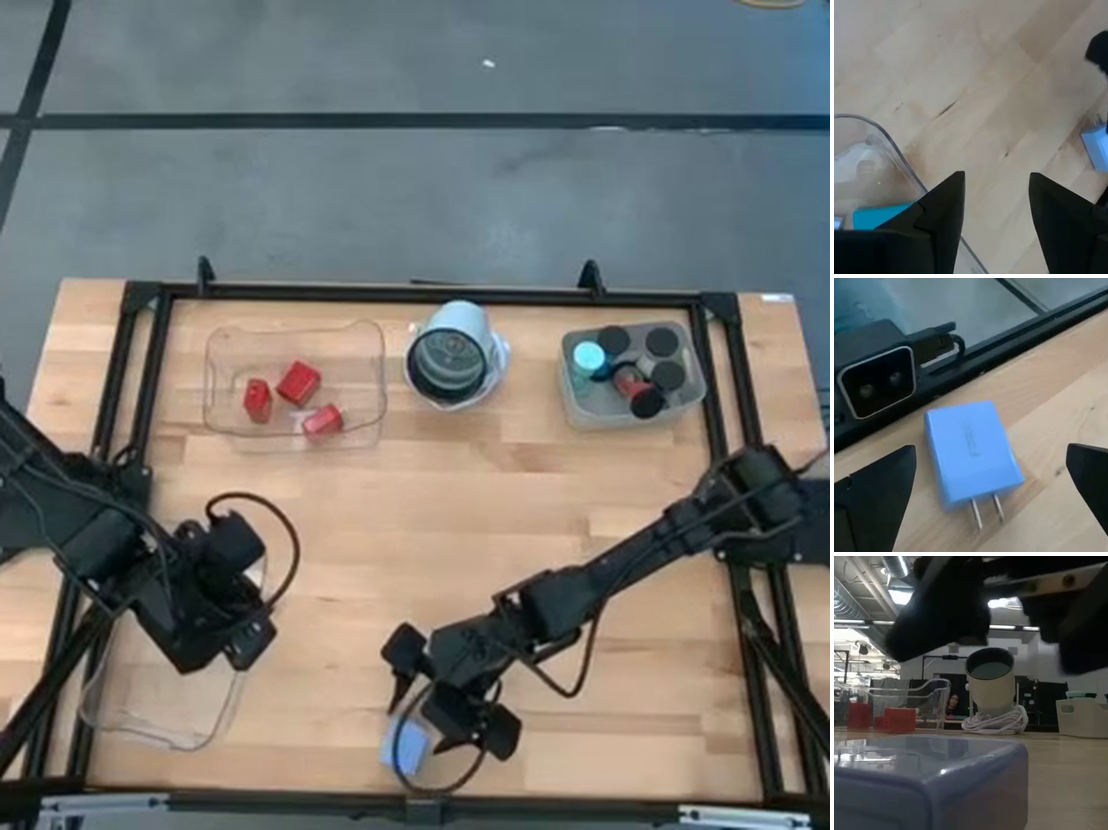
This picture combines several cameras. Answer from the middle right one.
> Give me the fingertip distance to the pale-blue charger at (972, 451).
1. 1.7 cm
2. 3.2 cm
2
